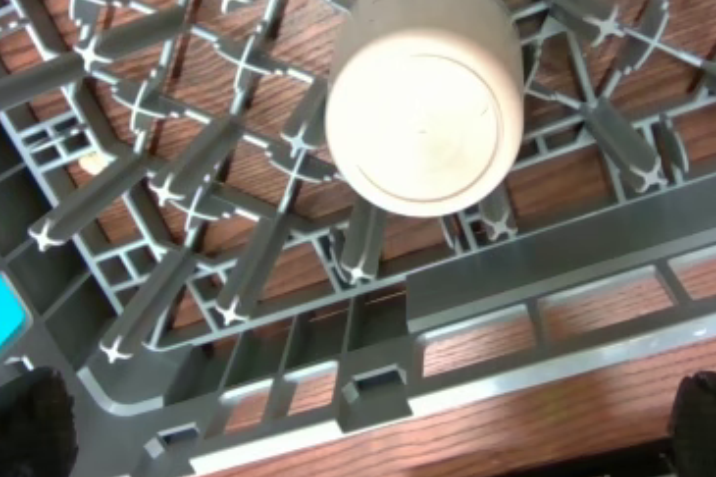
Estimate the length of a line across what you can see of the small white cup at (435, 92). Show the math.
Actual size ≈ 5.3 cm
Endpoints: (330, 92), (522, 92)
Apparent size = 522 − 330 = 192 px
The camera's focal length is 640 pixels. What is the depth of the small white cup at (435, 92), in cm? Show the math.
Distance = focal length × actual size ÷ apparent size = 640 × 5.3 ÷ 192 = 17.7 cm
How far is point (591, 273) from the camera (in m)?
0.259
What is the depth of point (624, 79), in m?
0.283
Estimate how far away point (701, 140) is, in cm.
29.4
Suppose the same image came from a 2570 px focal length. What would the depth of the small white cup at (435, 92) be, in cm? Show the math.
Distance = focal length × actual size ÷ apparent size = 2570 × 5.3 ÷ 192 = 70.9 cm
